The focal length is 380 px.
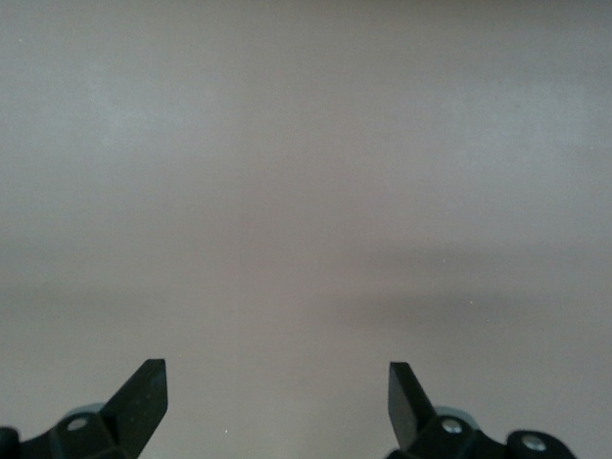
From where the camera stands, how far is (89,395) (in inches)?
22.59

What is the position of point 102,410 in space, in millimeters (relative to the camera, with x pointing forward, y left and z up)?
(115, 63, -56)

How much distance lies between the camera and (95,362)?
0.565m

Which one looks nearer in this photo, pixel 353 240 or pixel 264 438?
pixel 353 240

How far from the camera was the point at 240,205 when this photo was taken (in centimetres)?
53.5

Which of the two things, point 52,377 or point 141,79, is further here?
point 52,377

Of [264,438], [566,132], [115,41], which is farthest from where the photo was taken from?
[264,438]

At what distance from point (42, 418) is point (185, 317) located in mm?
278

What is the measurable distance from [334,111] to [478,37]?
0.720ft

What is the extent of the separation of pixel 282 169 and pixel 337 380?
333 mm

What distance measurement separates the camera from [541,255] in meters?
0.567

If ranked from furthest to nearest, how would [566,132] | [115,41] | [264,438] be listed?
1. [264,438]
2. [566,132]
3. [115,41]

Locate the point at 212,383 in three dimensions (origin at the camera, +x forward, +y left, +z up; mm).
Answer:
(579, 143, -237)

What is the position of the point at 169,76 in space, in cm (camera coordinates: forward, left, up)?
(50.3, 18.1, 20.4)

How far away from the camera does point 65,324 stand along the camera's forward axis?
0.553 m

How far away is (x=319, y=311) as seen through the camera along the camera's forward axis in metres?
0.567

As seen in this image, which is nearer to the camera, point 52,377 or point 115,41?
point 115,41

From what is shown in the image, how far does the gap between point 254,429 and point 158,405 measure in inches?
20.36

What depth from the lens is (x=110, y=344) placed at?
0.562m

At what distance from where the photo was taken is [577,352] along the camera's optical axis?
1.955 feet

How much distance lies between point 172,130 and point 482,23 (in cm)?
44.4

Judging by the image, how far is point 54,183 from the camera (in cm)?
51.9

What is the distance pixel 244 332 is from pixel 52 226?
1.019 ft
